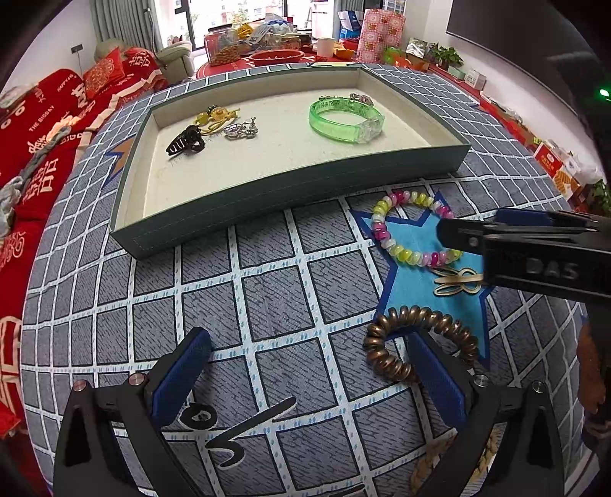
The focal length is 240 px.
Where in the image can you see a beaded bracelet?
(386, 233)

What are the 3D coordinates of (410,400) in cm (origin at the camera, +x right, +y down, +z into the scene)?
(5.4, 7.2, 10.0)

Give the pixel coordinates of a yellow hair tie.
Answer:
[214, 115]

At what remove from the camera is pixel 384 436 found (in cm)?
9.1

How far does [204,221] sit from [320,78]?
0.260m

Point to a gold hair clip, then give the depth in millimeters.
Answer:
[456,283], 131 millimeters

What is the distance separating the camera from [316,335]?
0.117 m

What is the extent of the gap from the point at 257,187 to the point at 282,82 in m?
0.217

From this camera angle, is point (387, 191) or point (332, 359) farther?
point (387, 191)

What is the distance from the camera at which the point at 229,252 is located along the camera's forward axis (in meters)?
0.139

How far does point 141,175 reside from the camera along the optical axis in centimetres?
16.2

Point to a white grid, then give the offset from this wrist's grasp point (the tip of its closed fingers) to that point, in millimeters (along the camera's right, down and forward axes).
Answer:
(313, 298), offset (3, -15, -4)

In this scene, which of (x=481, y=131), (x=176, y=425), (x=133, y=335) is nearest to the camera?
(x=176, y=425)

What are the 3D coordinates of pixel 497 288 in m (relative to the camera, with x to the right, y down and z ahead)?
(0.136, 0.020, 0.129)

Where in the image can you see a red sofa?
[34, 126]

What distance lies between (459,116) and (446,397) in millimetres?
392

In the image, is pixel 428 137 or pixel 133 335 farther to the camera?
pixel 428 137

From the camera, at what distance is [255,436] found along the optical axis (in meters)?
0.091

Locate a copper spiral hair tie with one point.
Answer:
[382,356]

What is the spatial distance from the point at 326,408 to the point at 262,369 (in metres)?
0.037

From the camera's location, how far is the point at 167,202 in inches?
6.19

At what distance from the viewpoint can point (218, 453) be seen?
0.084 m

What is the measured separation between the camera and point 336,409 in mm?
99
